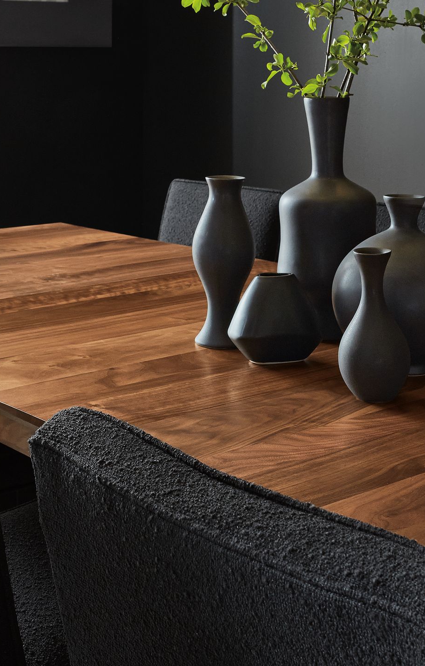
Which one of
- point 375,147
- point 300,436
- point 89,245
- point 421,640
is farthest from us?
point 375,147

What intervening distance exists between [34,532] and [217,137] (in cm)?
353

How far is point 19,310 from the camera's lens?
195 centimetres

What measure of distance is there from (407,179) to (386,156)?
0.13m

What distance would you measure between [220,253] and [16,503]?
68cm

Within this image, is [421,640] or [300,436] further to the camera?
[300,436]

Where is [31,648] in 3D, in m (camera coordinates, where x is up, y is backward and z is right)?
(-0.36, -1.31, -0.21)

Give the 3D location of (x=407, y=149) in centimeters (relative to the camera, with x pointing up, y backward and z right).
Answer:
(66, -410, 70)

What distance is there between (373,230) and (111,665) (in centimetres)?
103

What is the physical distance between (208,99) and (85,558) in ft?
14.2

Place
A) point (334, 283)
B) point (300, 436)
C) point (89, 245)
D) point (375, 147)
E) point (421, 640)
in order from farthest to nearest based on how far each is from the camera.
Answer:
point (375, 147) → point (89, 245) → point (334, 283) → point (300, 436) → point (421, 640)

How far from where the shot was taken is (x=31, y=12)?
4.75 meters

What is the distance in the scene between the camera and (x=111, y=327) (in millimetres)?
1841

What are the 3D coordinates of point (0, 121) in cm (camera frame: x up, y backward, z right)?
(89, -476, -90)

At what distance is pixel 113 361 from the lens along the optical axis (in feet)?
5.35

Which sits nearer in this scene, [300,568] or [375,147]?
[300,568]

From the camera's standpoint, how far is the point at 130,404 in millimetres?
1427

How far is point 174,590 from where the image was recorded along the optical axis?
28.2 inches

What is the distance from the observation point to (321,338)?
1793 mm

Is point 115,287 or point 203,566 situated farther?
point 115,287

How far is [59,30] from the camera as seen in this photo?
191 inches

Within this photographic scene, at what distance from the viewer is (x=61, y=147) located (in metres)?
4.99

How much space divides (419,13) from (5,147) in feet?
11.1
